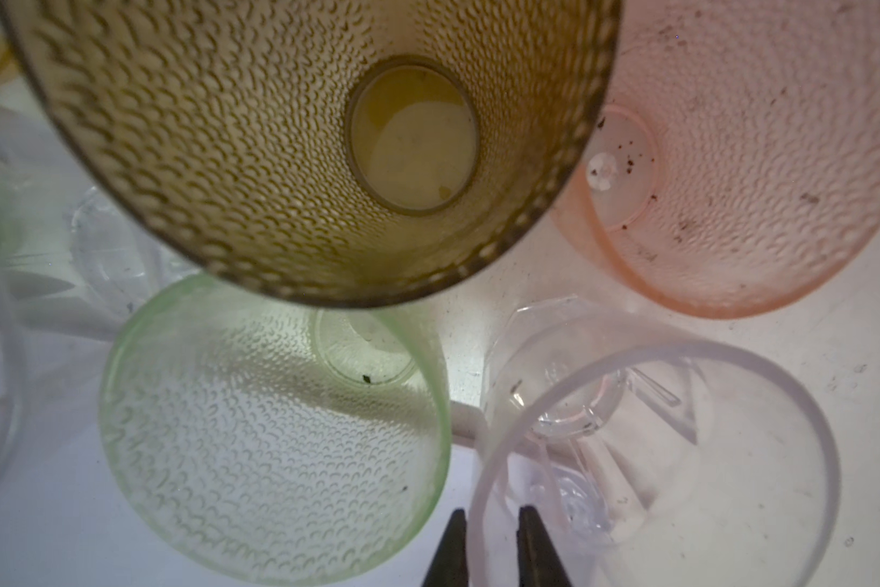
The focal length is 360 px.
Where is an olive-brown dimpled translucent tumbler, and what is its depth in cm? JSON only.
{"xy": [199, 97], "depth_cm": 7.0}
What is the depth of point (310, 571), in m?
0.090
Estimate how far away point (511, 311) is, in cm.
15.9
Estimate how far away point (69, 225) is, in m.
0.136
